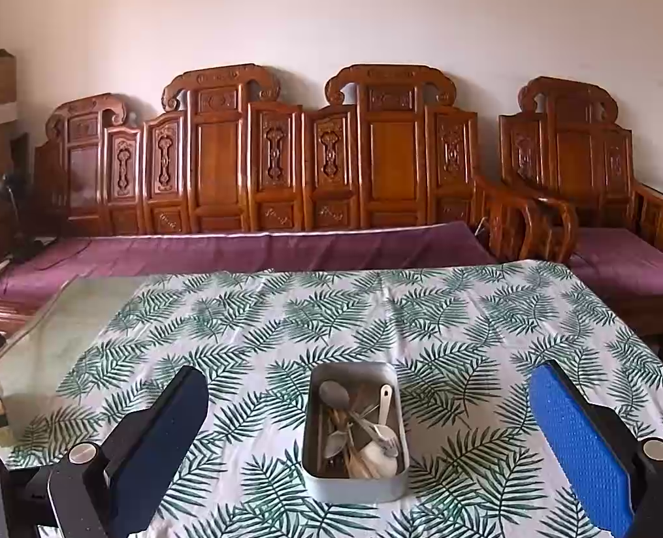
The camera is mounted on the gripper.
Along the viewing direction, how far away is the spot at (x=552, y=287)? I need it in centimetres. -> Somewhere near 85.0 centimetres.
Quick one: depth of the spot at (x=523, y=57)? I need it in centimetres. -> 139.8 centimetres or so.
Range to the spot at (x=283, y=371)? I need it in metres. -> The depth is 0.649 metres.
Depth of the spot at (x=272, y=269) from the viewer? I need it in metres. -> About 1.256 metres from the camera.
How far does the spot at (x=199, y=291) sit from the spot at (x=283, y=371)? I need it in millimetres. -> The distance is about 362 millimetres.
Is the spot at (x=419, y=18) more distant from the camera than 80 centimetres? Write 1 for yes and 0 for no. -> 1
